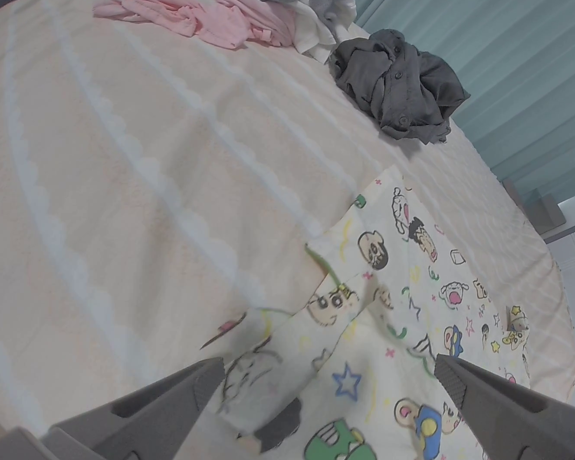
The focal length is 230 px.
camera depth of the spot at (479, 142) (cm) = 103
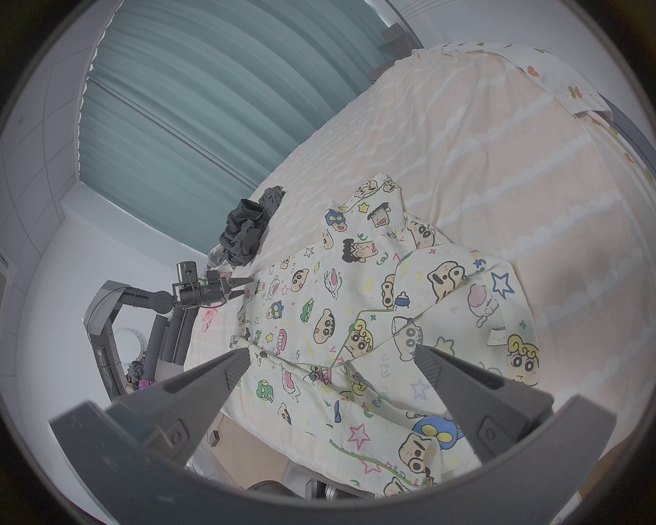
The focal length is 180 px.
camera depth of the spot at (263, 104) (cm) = 100
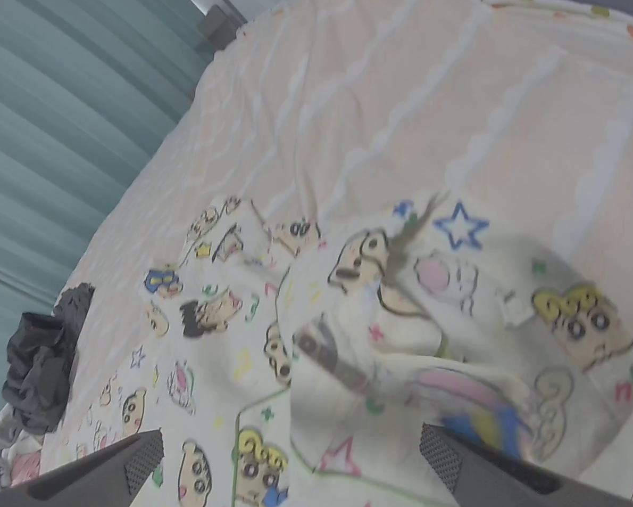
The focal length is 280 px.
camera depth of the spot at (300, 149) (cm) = 24
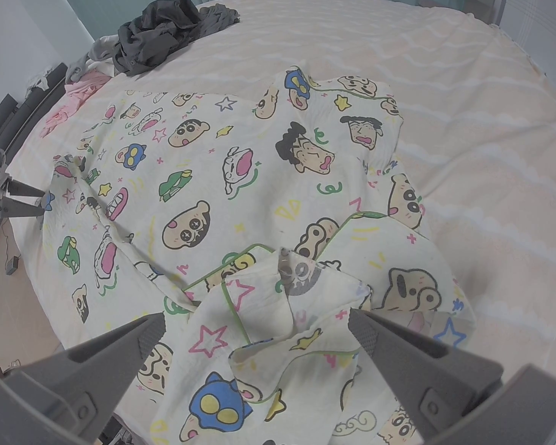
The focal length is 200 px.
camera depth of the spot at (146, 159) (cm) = 21
